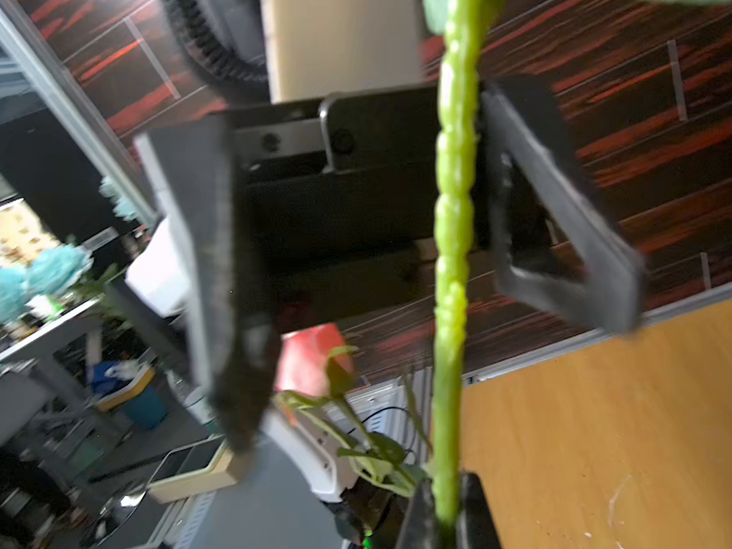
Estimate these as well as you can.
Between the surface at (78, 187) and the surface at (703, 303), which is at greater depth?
The surface at (78, 187).

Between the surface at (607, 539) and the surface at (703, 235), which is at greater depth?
The surface at (703, 235).

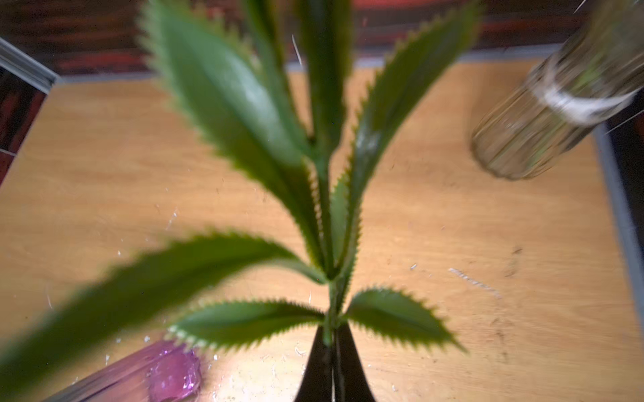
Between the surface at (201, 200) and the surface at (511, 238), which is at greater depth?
The surface at (201, 200).

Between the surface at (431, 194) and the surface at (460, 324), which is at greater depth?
The surface at (431, 194).

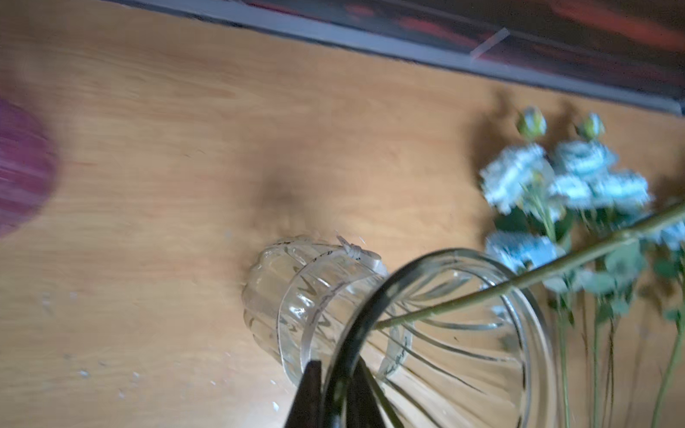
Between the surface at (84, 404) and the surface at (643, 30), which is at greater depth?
The surface at (643, 30).

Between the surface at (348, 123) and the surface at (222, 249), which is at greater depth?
The surface at (348, 123).

